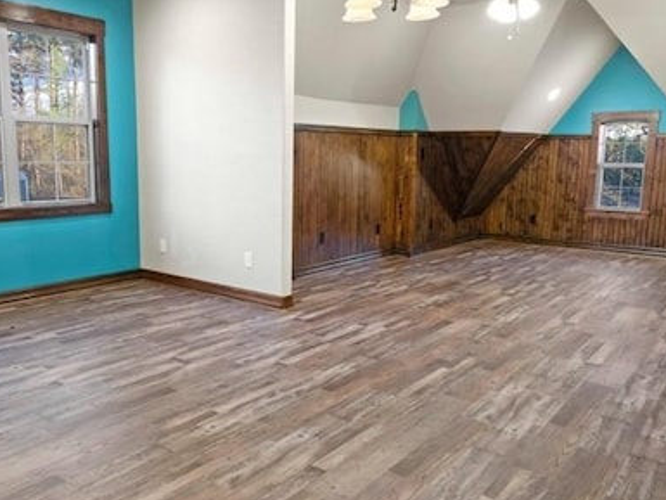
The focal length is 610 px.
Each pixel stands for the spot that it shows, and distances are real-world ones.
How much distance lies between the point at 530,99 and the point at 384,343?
15.6 ft

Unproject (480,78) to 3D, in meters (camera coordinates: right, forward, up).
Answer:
(1.68, 7.24, 1.98)

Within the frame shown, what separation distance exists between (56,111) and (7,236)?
1178mm

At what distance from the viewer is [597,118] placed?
335 inches

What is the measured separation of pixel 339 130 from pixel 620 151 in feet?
13.6

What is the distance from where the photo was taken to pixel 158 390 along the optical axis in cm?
328

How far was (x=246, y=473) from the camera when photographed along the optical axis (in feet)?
8.09

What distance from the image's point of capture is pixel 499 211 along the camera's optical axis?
9512 millimetres

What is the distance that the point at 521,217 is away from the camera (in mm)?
9322

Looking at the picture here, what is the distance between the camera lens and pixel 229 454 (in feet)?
8.58

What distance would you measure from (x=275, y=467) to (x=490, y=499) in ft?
2.80

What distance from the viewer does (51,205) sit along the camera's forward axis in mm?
5166

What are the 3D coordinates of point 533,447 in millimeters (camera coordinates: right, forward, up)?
(896, 2819, -891)

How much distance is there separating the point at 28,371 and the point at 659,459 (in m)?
3.30

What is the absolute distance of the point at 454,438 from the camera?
287 centimetres

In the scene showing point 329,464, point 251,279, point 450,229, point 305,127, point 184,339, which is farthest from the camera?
point 450,229

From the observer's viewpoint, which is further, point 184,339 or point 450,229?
point 450,229

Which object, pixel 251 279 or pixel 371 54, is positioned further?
pixel 371 54

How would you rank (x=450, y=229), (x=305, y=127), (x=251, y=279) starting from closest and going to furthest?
(x=251, y=279)
(x=305, y=127)
(x=450, y=229)

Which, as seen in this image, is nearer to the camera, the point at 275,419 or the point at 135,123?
the point at 275,419

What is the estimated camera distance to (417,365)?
382 cm

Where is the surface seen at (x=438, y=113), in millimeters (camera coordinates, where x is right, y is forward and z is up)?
(1323, 7926, 1741)

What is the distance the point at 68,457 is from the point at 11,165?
3250 millimetres
